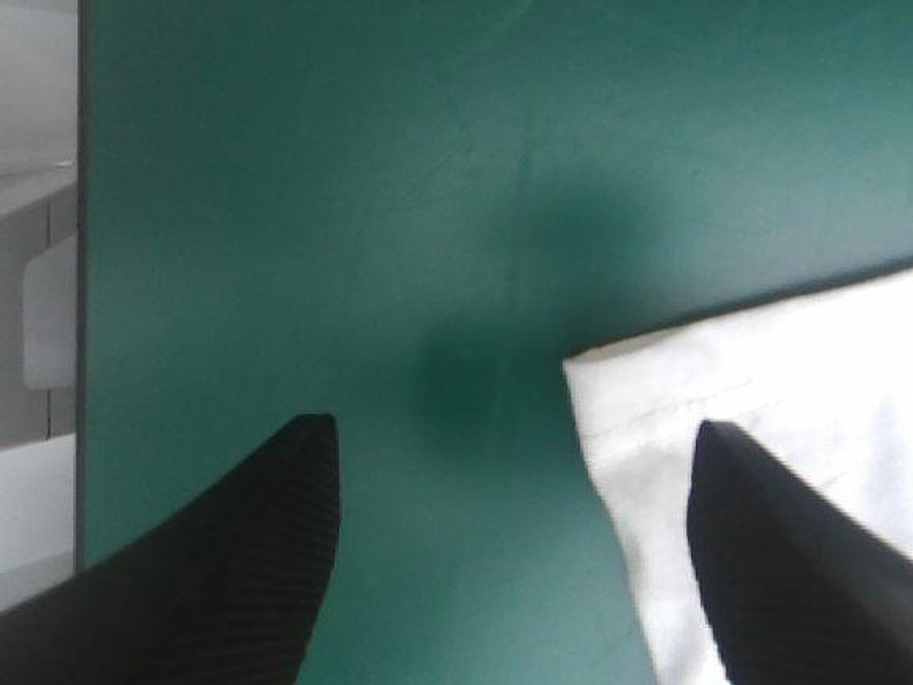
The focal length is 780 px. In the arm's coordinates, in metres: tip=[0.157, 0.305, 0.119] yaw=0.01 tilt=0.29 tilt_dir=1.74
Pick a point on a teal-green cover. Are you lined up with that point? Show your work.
Teal-green cover: at (317, 114)
Where the gripper would land: (520, 405)
Error right in the picture ≈ -0.043 m
Error up in the picture ≈ 0.059 m
Picture right, in the arm's axes = (cos(yaw), sin(yaw)) = (cos(0.01), sin(0.01)) = (1.000, 0.010)
Picture up, in the arm's axes = (-sin(yaw), cos(yaw)) = (-0.010, 1.000)
Move = error right × picture right + error up × picture up = -0.043 × (1.000, 0.010) + 0.059 × (-0.010, 1.000) = (-0.044, 0.059) m
New position = tip + move = (0.157, 0.305) + (-0.044, 0.059) = (0.113, 0.364) m
Length of the move = √((-0.044)² + 0.059²) = 0.074 m
Lined up (within 0.02 m)? 0.074 ≥ 0.02, so no
